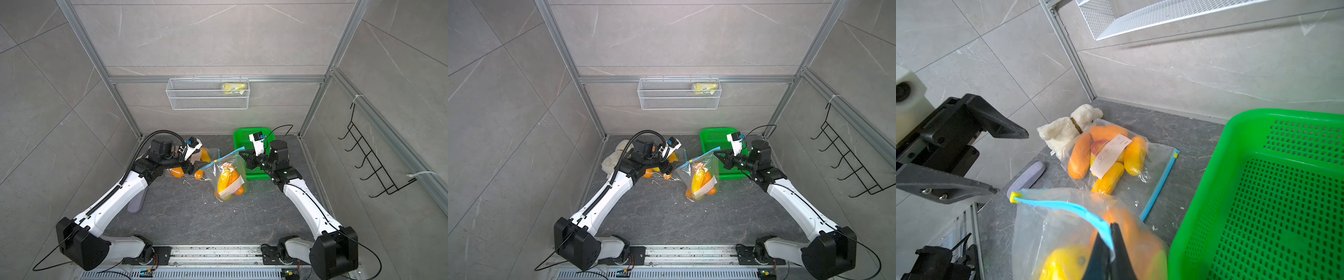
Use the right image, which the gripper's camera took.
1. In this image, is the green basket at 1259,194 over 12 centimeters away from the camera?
Yep
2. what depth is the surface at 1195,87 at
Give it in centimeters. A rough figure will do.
The camera is 46 centimeters from the surface at 1195,87.
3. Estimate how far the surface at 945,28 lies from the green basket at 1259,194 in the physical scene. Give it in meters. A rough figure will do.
0.94 meters
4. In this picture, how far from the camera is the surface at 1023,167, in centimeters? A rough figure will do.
Close to 76 centimeters.
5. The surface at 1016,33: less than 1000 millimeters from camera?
Yep
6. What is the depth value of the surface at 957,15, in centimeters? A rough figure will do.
Looks like 50 centimeters.
